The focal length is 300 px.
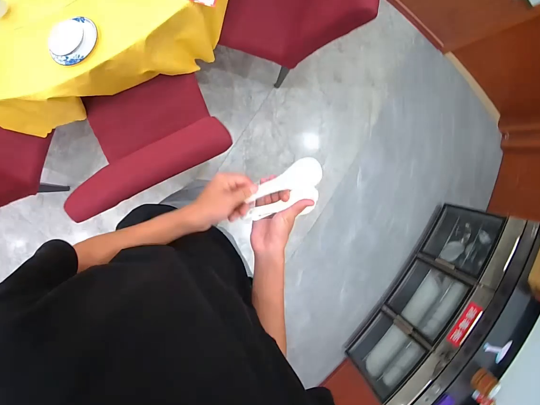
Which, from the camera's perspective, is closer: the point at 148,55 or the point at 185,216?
the point at 185,216

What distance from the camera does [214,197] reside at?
434 millimetres

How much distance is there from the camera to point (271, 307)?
484mm

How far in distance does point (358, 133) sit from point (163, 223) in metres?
1.46

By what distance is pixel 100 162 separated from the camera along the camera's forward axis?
130.3 centimetres

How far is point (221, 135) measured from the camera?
593 millimetres

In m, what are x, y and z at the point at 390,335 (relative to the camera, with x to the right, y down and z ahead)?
(0.773, 0.806, 1.569)

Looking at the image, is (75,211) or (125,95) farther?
(125,95)

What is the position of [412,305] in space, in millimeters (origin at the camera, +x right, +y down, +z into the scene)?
(901, 626, 1576)

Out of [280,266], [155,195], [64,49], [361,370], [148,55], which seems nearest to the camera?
[280,266]

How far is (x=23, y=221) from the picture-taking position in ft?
4.19

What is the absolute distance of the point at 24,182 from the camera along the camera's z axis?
0.86m

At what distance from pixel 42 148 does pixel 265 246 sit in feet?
3.42

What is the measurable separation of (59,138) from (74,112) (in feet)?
1.76

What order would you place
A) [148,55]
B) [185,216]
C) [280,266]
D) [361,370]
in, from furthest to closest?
[361,370], [148,55], [280,266], [185,216]

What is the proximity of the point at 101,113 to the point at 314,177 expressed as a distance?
0.83 metres

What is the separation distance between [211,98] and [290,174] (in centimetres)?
111.5

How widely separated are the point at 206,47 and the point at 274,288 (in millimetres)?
887

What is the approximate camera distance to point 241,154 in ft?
4.96

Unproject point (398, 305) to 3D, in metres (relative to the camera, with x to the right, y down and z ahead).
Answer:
(0.842, 0.646, 1.661)

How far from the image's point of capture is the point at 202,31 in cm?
85.4

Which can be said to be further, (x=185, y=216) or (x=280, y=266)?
(x=280, y=266)

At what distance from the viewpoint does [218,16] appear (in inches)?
34.37
